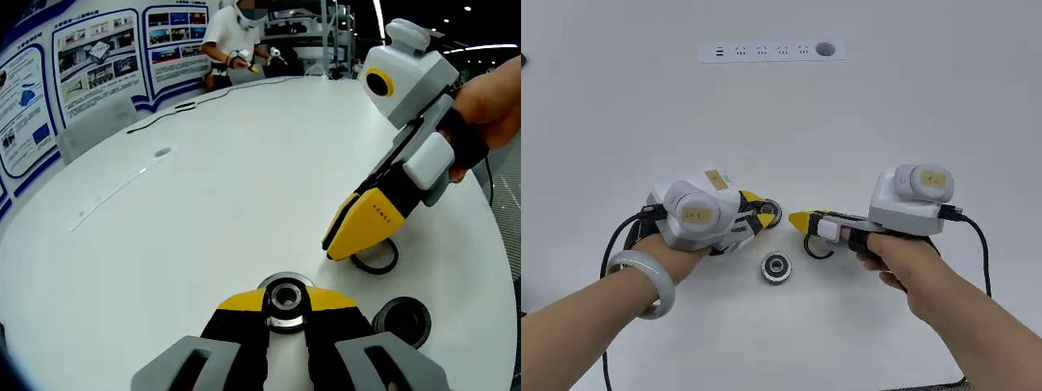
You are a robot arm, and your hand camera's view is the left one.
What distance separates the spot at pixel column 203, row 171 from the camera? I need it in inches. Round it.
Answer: 12
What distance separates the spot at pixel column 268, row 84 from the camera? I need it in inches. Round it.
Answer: 44
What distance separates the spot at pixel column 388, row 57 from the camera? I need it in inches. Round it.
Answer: 4
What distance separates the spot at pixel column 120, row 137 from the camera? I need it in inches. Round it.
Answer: 25
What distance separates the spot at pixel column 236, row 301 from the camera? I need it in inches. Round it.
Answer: 3
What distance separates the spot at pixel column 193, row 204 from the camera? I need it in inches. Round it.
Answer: 9
